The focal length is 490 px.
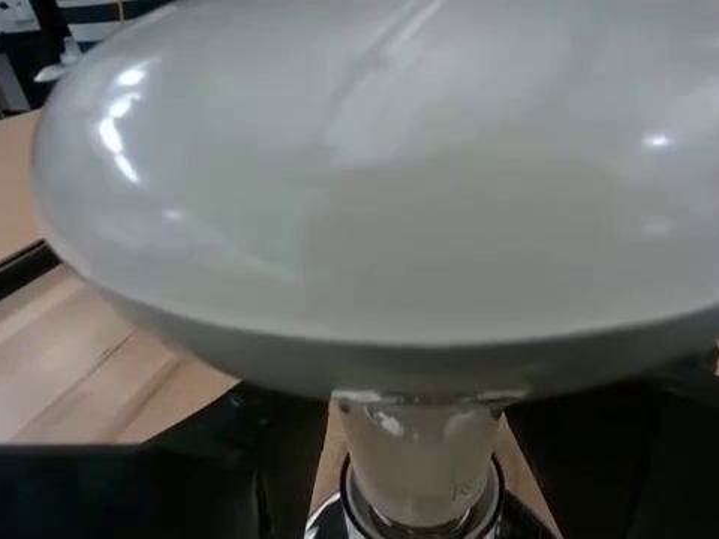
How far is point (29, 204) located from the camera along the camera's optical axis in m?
0.560

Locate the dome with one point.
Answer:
(430, 195)

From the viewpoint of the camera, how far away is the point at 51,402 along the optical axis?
0.266 meters

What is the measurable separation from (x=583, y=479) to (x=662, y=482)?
0.049 ft

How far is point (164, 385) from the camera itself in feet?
0.884

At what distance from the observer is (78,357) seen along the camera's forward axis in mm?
299

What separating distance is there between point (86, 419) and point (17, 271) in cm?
20.4

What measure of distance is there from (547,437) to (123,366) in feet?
0.883

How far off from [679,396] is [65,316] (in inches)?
14.77

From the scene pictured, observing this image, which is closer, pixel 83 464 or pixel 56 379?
pixel 83 464

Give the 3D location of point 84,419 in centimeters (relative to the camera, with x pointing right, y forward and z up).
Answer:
(-14.4, 25.1, -7.9)

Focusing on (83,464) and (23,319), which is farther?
(23,319)

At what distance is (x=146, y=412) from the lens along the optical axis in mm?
252

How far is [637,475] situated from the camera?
0.068m

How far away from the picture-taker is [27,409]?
0.262 metres

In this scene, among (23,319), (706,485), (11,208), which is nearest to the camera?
(706,485)

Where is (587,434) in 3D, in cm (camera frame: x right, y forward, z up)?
(3.6, 7.6, -2.6)

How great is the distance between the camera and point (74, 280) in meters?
0.386
